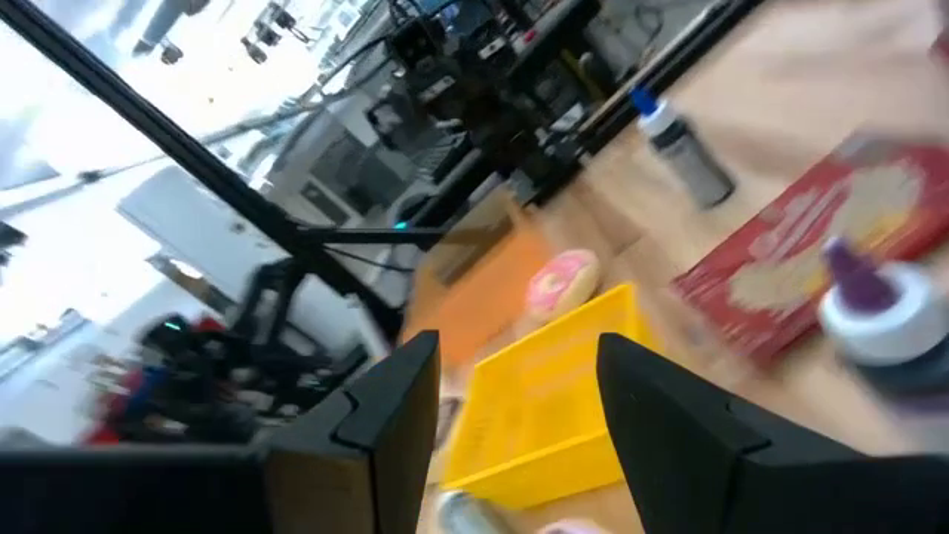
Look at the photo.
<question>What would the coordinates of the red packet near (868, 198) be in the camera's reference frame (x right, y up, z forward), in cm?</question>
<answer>[22.8, 4.1, 27.5]</answer>
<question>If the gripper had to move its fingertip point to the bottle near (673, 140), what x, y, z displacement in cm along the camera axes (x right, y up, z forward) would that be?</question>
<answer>[14.8, 12.1, 27.3]</answer>
